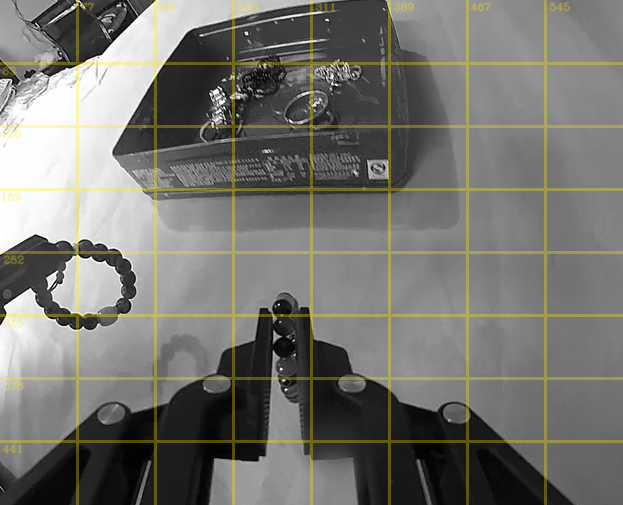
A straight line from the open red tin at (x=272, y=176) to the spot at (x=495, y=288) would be 18.6 centimetres long.
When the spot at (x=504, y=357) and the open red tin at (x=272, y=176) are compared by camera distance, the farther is the open red tin at (x=272, y=176).
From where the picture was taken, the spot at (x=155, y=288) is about 26.3 centimetres away.
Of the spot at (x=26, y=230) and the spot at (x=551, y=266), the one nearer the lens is the spot at (x=551, y=266).
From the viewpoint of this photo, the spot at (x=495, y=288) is 21.2 centimetres away.
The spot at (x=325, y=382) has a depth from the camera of 7.9 centimetres.
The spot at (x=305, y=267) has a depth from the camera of 24.7 centimetres.
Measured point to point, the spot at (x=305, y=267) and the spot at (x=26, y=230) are 39.5 centimetres apart.
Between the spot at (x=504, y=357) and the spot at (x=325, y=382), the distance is 17.2 centimetres.
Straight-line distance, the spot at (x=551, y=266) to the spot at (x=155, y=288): 31.8 centimetres.
